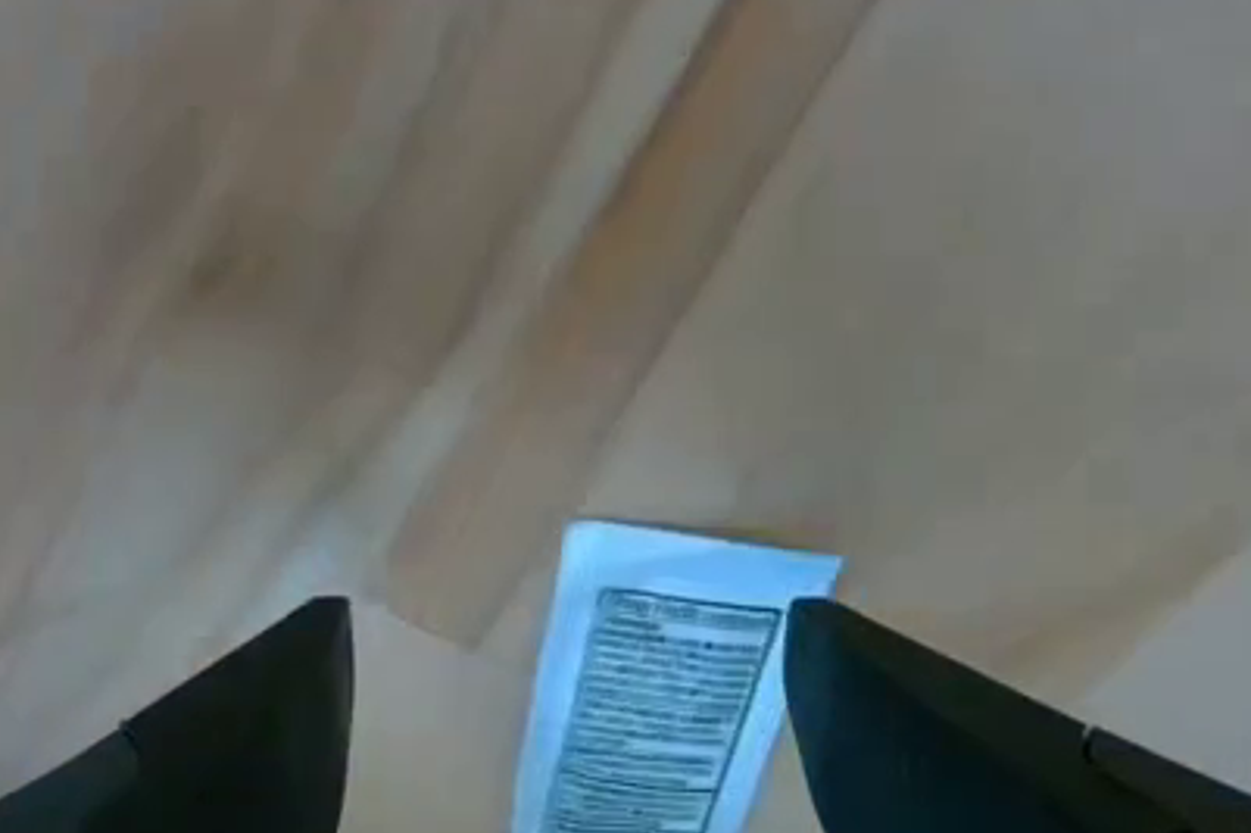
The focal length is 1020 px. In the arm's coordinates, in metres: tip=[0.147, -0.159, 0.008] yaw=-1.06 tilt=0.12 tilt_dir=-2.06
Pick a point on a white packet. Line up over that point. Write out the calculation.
White packet: pixel (656, 716)
Spot straight below the gripper: (569, 583)
Error right in the picture ≈ 0.012 m
Error up in the picture ≈ -0.021 m
Picture right, in the arm's axes = (cos(yaw), sin(yaw)) = (cos(-1.06), sin(-1.06)) = (0.489, -0.872)
Picture up, in the arm's axes = (-sin(yaw), cos(yaw)) = (0.872, 0.489)
Move = error right × picture right + error up × picture up = 0.012 × (0.489, -0.872) + (-0.021) × (0.872, 0.489) = (-0.012, -0.021) m
New position = tip + move = (0.147, -0.159) + (-0.012, -0.021) = (0.135, -0.180) m
Length of the move = √((-0.012)² + (-0.021)²) = 0.024 m
Already lined up (within 0.02 m)? 0.024 ≥ 0.02, so no
